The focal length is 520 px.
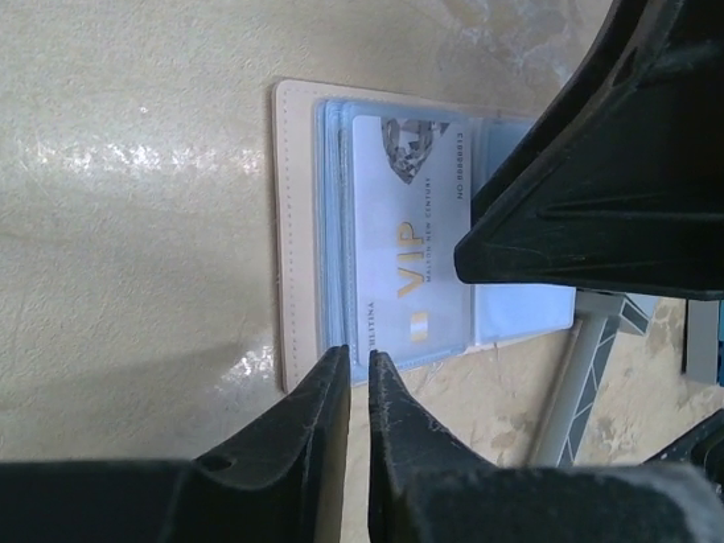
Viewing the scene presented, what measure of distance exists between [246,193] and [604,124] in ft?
0.343

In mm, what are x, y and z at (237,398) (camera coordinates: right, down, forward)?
(-40, 40, 166)

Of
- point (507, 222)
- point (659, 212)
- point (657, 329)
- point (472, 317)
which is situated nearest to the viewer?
point (659, 212)

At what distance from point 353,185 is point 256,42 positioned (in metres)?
0.052

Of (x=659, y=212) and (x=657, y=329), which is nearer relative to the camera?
(x=659, y=212)

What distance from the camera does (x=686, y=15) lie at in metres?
0.113

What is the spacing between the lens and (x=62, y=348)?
0.137 metres

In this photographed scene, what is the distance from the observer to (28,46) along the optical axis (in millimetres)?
127

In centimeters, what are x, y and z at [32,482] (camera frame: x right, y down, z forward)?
(-2.0, 1.3, 3.2)

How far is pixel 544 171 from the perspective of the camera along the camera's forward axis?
14.5 centimetres

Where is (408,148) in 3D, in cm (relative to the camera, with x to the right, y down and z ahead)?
(1.7, -4.4, 18.5)

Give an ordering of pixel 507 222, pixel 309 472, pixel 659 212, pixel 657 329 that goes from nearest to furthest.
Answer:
pixel 309 472 < pixel 659 212 < pixel 507 222 < pixel 657 329

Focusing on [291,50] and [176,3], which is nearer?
[176,3]

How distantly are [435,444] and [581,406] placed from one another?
0.645ft

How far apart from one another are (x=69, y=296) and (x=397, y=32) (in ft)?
0.455

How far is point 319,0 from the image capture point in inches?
6.63

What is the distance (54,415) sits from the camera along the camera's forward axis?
0.450 ft

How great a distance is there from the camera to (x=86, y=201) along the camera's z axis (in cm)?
13.7

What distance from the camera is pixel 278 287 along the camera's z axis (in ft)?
0.558

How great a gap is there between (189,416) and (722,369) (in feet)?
1.147

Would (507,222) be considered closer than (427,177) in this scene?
Yes

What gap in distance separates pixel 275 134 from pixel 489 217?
2.85 inches

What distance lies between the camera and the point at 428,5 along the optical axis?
19.4 centimetres
